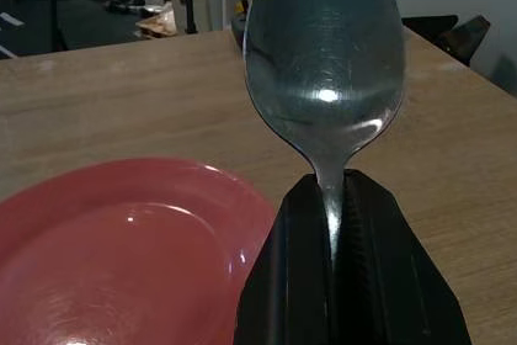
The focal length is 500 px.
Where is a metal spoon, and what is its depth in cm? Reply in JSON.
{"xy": [324, 48], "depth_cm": 12.1}
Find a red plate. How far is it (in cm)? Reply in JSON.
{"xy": [80, 304], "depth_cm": 27.6}
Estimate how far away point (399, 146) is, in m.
0.413
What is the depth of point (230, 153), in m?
0.411
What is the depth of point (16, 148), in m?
0.437
